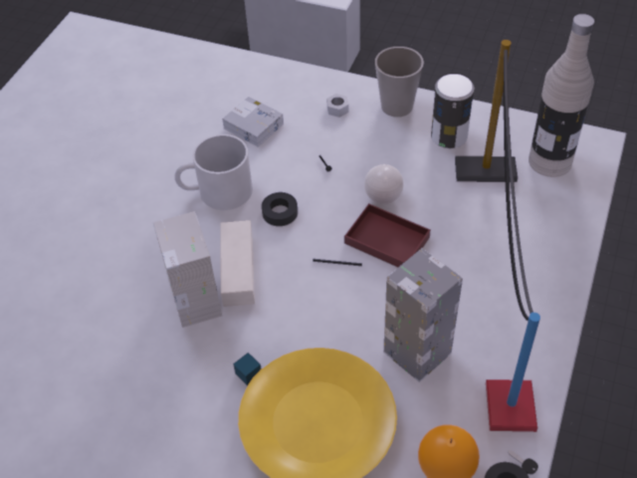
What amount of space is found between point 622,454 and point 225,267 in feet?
3.958

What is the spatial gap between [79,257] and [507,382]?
712mm

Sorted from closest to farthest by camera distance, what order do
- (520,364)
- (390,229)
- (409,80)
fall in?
(520,364) < (390,229) < (409,80)

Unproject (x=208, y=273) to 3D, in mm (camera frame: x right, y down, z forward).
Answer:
(-160, 50, 1293)

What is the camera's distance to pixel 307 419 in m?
1.259

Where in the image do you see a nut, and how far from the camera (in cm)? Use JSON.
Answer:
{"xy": [337, 105], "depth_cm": 168.0}

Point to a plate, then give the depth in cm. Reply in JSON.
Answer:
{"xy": [318, 415], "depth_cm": 126.3}

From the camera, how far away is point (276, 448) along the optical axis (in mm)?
1230

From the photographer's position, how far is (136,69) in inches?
69.55

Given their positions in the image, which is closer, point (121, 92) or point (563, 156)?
point (563, 156)

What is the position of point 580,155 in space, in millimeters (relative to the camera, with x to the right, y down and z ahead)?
(463, -147, 1575)

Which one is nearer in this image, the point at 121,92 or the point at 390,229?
the point at 390,229

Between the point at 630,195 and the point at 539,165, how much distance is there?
3.948ft

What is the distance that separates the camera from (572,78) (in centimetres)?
138.9

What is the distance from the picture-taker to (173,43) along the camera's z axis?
181.5cm

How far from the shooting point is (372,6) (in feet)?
10.621

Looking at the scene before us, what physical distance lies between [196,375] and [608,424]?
4.063ft

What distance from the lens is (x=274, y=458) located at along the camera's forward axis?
121.5cm

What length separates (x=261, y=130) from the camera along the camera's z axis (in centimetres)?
160.4
